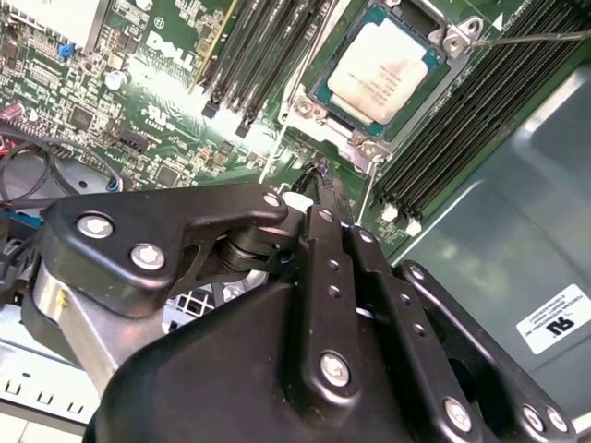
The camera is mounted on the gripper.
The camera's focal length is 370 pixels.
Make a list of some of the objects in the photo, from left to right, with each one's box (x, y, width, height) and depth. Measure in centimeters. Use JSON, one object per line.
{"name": "green computer motherboard", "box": [0, 0, 538, 212], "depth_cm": 20.9}
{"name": "black RAM slot", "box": [210, 0, 71, 104], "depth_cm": 20.0}
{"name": "black RAM slot", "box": [243, 0, 79, 126], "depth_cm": 18.6}
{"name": "black RAM slot", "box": [379, 2, 171, 192], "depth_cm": 19.7}
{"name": "black RAM slot", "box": [396, 45, 145, 159], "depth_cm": 19.8}

